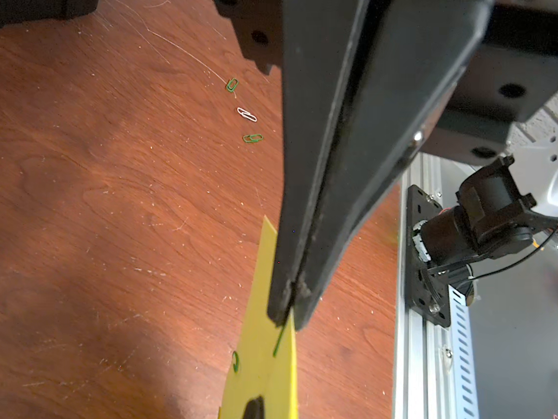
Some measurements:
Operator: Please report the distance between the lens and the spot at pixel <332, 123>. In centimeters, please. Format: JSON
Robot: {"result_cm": 8.4}
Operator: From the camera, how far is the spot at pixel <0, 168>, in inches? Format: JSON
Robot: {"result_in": 8.8}
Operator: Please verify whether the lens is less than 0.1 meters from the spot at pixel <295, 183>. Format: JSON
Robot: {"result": true}
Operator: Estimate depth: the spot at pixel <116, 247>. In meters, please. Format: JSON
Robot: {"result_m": 0.242}
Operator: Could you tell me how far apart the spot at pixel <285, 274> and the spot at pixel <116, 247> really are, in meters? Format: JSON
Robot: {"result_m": 0.198}
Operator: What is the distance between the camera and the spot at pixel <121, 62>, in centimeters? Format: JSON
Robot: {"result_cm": 31.9}
